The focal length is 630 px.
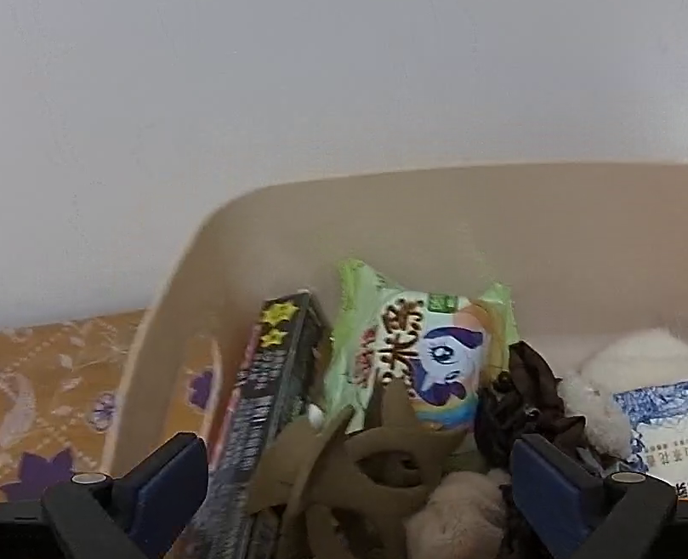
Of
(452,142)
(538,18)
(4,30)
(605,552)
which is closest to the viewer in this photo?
(605,552)

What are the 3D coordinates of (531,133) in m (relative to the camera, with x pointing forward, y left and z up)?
(0.357, -0.110, 0.087)

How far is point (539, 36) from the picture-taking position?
32.1 cm

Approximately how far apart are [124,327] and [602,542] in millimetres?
370

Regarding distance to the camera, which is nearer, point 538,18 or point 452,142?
point 538,18

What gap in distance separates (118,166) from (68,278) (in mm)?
88

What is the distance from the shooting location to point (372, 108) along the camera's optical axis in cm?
33.8

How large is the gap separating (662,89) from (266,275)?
26.5 centimetres

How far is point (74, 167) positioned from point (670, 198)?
316 mm

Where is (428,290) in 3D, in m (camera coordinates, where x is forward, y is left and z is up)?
(0.297, -0.039, -0.005)

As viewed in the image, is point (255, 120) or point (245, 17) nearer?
point (245, 17)

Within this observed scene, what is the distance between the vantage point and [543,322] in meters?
0.31

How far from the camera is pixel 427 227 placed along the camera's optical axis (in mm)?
291

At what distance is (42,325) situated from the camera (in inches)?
15.57

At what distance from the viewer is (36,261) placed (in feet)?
1.20

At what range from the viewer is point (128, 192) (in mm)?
349

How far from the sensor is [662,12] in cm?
31.6

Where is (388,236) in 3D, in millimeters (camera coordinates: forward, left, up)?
(294, -20, 20)

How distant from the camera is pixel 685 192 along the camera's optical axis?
0.28 m

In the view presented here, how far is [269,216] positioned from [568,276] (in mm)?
145

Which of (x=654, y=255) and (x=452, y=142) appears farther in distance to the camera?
(x=452, y=142)

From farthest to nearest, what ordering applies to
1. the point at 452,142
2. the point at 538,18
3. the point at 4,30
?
the point at 452,142
the point at 538,18
the point at 4,30

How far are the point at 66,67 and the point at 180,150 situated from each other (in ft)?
0.26
